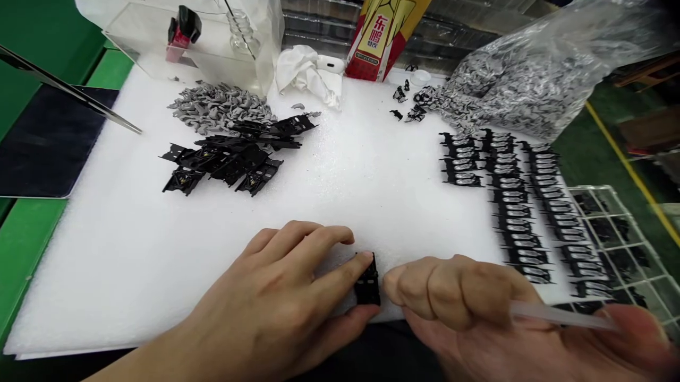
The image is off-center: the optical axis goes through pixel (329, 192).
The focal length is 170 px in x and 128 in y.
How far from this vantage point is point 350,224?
178mm

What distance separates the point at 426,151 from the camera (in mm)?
224

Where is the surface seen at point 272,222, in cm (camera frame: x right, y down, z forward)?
(-5.6, 3.9, 16.6)

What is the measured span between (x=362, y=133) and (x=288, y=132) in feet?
0.319

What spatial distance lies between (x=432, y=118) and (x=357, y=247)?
0.842 ft

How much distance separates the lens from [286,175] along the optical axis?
184 mm

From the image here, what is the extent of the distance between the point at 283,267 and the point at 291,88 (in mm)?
263

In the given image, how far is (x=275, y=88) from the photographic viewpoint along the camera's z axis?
0.697 feet

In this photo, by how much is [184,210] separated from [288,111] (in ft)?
0.604

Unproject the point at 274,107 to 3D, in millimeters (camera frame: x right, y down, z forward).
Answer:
(-67, -137, 206)

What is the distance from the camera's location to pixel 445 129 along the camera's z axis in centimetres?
24.1

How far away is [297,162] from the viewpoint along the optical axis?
0.191 meters

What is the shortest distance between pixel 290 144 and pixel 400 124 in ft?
0.516

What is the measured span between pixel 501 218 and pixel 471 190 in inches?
2.12

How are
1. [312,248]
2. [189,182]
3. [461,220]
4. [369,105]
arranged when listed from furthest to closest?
[369,105], [461,220], [189,182], [312,248]

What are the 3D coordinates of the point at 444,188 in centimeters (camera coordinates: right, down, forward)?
(14.2, -0.6, 21.1)

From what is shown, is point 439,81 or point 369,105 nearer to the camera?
point 369,105

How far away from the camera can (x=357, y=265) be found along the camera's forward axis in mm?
142

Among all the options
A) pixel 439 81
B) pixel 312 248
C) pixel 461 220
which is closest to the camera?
pixel 312 248

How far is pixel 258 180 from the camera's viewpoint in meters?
0.165

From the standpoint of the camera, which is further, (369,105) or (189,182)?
(369,105)

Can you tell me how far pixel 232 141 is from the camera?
0.510 feet
